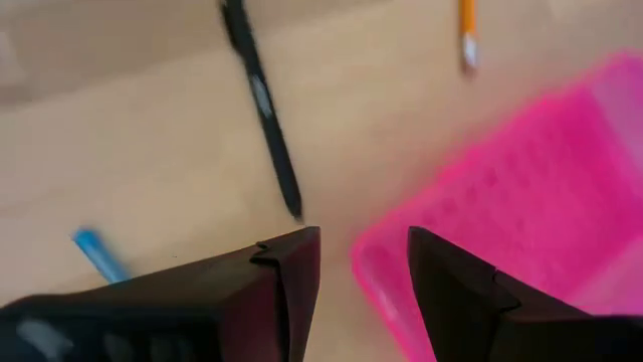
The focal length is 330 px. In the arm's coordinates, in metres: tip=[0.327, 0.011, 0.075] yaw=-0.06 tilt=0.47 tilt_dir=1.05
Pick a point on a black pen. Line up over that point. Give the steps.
Black pen: pixel (263, 112)
Where the gripper would land: (311, 227)
Error right in the picture ~ -0.028 m
Error up in the picture ~ 0.066 m
Picture right, in the arm's axes = (cos(yaw), sin(yaw)) = (cos(-0.06), sin(-0.06)) = (0.998, -0.060)
Picture up, in the arm's axes = (-sin(yaw), cos(yaw)) = (0.060, 0.998)
Move = error right * picture right + error up * picture up = -0.028 * (0.998, -0.060) + 0.066 * (0.060, 0.998) = (-0.024, 0.068) m
Goal = tip + move = (0.327, 0.011) + (-0.024, 0.068) = (0.303, 0.079) m
Length of the move = sqrt((-0.024)**2 + 0.068**2) = 0.072 m
Lined up to begin with (within 0.02 m)? 0.072 >= 0.02, so no
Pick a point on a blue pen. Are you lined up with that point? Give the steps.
Blue pen: pixel (96, 251)
Where the gripper would land: (311, 227)
Error right in the picture ~ -0.113 m
Error up in the picture ~ -0.012 m
Picture right, in the arm's axes = (cos(yaw), sin(yaw)) = (cos(-0.06), sin(-0.06)) = (0.998, -0.060)
Picture up, in the arm's axes = (-sin(yaw), cos(yaw)) = (0.060, 0.998)
Move = error right * picture right + error up * picture up = -0.113 * (0.998, -0.060) + (-0.012) * (0.060, 0.998) = (-0.113, -0.005) m
Goal = tip + move = (0.327, 0.011) + (-0.113, -0.005) = (0.214, 0.006) m
Length of the move = sqrt((-0.113)**2 + (-0.005)**2) = 0.113 m
Lined up (within 0.02 m)? 0.113 >= 0.02, so no
